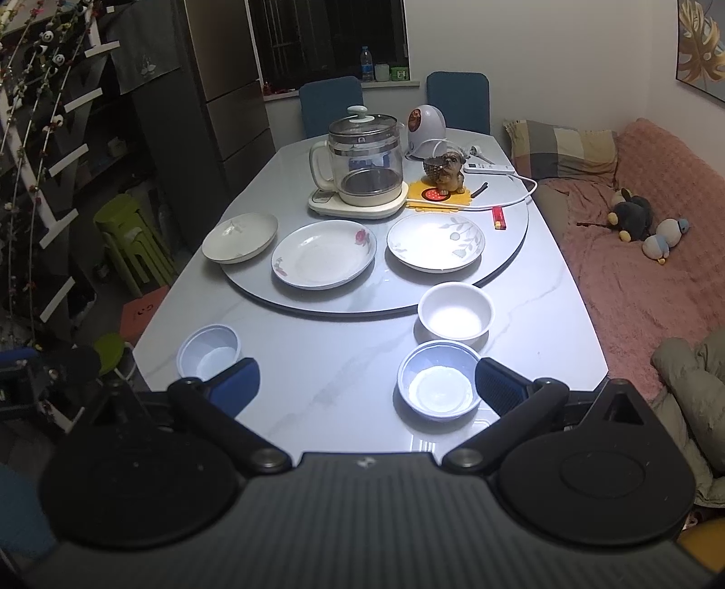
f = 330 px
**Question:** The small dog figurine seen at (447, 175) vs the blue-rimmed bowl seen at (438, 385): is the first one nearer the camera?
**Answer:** no

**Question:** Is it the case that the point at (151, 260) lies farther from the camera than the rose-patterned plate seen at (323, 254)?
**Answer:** yes

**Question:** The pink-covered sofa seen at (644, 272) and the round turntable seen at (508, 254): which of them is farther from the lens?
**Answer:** pink-covered sofa

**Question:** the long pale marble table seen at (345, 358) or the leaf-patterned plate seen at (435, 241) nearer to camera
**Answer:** long pale marble table

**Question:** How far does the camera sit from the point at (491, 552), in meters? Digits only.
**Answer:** 0.032

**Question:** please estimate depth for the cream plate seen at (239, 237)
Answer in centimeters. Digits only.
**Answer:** 76.7

